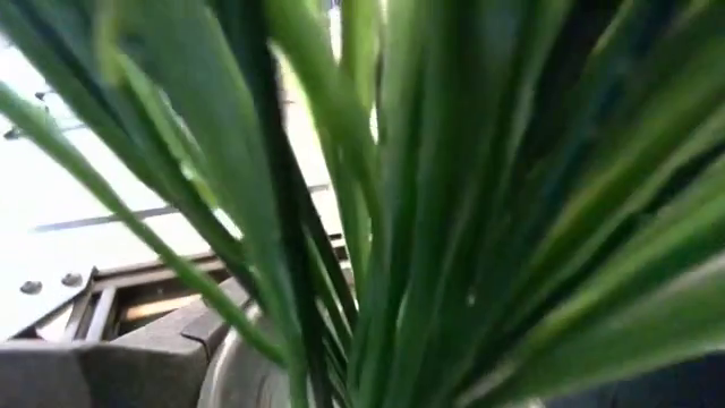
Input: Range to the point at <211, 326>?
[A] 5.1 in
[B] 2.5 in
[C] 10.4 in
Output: B
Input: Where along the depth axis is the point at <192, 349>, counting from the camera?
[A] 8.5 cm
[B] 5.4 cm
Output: B
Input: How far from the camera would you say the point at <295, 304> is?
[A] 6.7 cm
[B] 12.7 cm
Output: A
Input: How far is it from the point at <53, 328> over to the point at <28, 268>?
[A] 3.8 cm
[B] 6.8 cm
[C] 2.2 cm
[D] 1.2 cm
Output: B
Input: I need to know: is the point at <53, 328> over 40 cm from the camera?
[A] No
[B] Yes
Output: A
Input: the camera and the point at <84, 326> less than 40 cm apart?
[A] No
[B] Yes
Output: B
